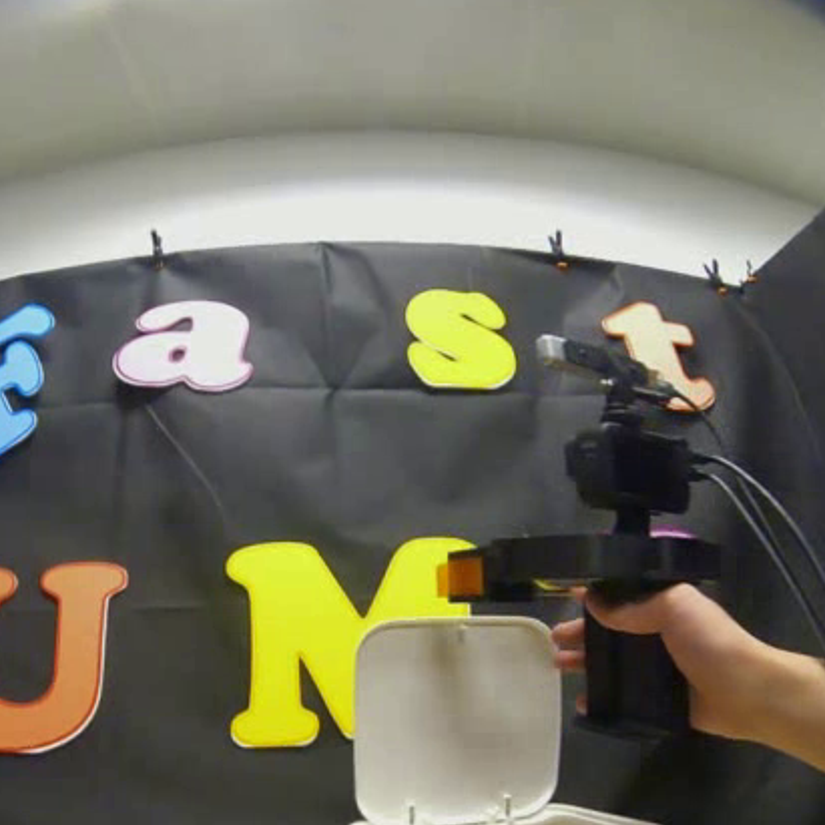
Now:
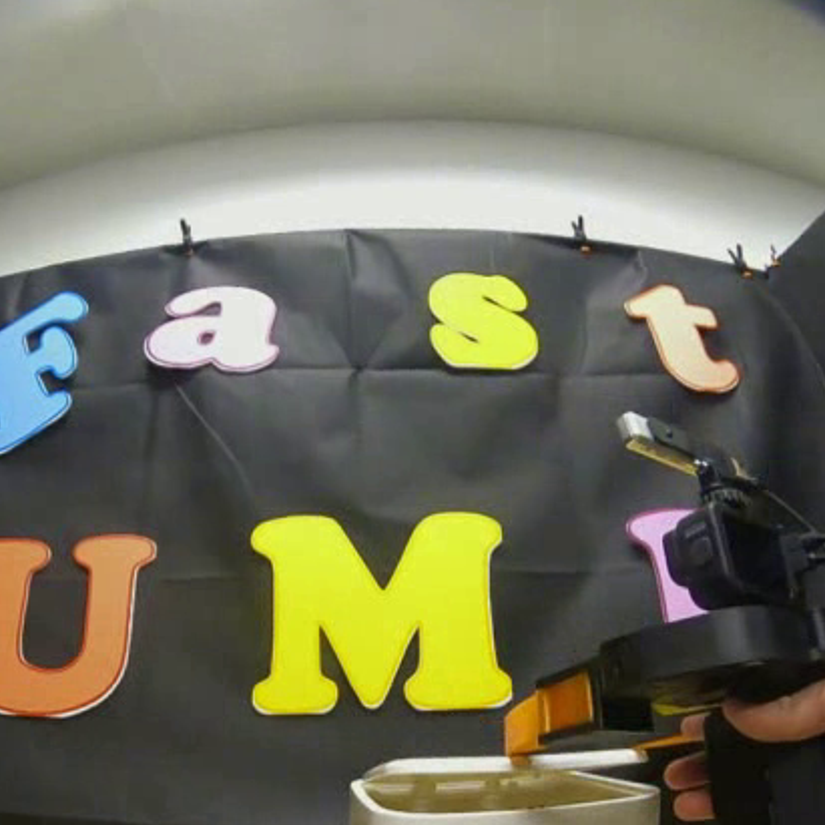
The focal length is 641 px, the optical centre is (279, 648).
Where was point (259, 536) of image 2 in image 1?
[235, 564]
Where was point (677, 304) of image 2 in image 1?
[654, 320]
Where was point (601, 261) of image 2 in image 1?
[578, 277]
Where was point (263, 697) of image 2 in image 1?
[243, 730]
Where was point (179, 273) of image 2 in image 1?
[149, 287]
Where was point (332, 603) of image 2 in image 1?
[311, 632]
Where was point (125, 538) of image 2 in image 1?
[95, 566]
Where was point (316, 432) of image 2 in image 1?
[291, 454]
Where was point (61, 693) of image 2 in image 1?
[32, 728]
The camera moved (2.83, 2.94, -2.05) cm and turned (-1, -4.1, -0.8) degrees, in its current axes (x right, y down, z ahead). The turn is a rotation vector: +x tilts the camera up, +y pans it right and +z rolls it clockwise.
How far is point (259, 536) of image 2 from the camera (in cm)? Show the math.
In image 1: (235, 564)
Lens distortion: too large to triangulate
Estimated depth ≈ 82.1 cm
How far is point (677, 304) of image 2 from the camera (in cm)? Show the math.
In image 1: (654, 320)
Lens distortion: too large to triangulate
Estimated depth ≈ 83.0 cm
